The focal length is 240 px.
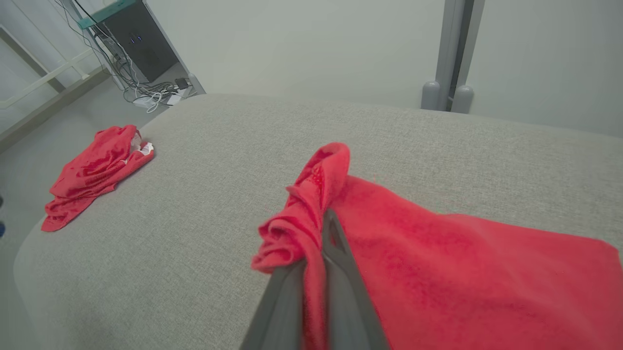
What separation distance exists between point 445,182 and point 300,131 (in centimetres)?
20.2

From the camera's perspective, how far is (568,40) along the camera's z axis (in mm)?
382

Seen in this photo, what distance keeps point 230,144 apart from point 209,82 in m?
0.819

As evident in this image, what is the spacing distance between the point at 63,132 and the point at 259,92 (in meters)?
1.773

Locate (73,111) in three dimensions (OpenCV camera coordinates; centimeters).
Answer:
(-196.9, -68.6, 190.0)

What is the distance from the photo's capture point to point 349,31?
57.5cm

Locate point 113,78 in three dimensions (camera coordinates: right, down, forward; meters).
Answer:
(-1.510, -0.883, 1.775)

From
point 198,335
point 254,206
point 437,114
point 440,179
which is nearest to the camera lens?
point 198,335

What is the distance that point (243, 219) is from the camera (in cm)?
26.2

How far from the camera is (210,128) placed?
0.420 metres

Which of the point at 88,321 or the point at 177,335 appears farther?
the point at 88,321

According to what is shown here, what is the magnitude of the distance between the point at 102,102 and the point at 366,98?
7.066 feet

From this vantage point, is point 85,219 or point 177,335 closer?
point 177,335

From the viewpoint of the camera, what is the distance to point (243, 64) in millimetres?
834

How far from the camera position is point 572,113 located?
0.455m

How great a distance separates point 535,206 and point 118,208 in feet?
1.616

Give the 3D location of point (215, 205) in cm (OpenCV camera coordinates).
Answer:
(-11.5, 1.4, 28.7)

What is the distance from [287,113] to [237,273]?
0.276 metres

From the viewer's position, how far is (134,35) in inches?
63.89

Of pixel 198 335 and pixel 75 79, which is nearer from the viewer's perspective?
pixel 198 335

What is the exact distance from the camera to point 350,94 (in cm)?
71.2

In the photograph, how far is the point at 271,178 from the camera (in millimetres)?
293

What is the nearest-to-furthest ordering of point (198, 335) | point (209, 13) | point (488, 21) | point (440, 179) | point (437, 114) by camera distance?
point (198, 335) → point (440, 179) → point (437, 114) → point (488, 21) → point (209, 13)
